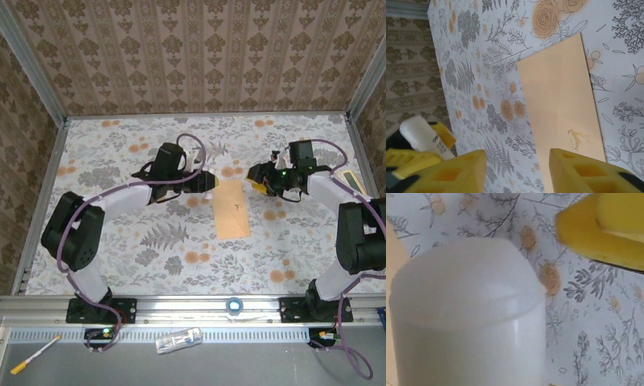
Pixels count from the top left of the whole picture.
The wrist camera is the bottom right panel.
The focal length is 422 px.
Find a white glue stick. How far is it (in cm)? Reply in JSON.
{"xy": [466, 352], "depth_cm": 5.3}
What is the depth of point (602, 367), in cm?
37.1
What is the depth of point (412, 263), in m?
0.06
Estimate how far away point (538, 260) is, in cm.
34.0
